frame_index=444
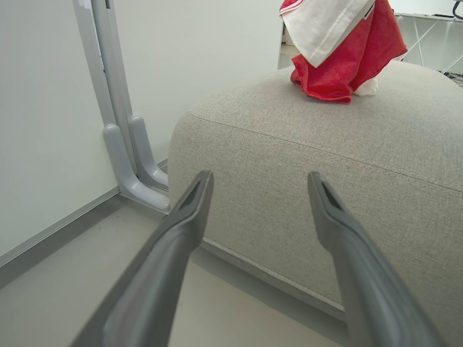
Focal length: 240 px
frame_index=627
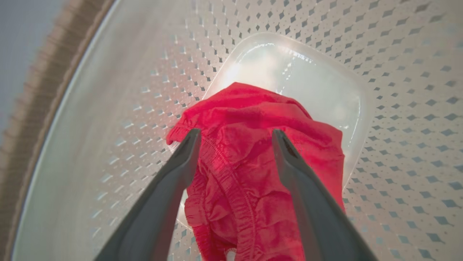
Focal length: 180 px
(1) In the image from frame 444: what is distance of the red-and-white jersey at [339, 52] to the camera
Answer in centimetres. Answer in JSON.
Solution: {"estimate_cm": 31.3}
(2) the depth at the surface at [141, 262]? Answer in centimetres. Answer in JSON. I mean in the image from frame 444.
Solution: {"estimate_cm": 6.6}
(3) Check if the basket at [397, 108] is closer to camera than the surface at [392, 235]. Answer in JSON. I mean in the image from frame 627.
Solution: {"estimate": false}
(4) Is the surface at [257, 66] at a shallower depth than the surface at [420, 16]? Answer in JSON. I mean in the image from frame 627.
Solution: {"estimate": false}
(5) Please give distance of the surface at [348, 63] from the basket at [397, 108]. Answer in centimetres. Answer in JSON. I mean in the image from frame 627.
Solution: {"estimate_cm": 6.9}
